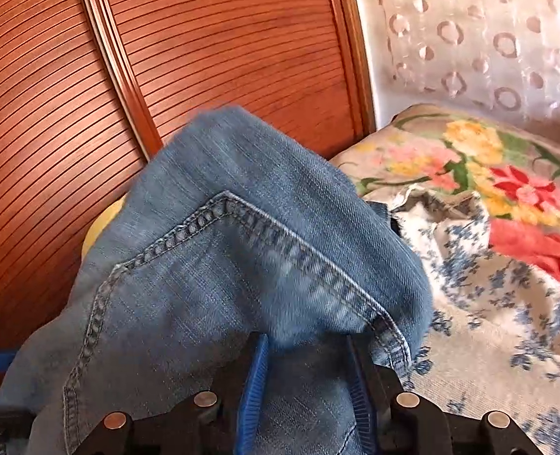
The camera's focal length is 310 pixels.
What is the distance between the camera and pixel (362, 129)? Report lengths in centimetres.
Roughly 105.5 cm.

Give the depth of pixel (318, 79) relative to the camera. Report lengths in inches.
Roughly 33.7 in.

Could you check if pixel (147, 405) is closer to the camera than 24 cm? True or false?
True.

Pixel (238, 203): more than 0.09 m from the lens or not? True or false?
True.

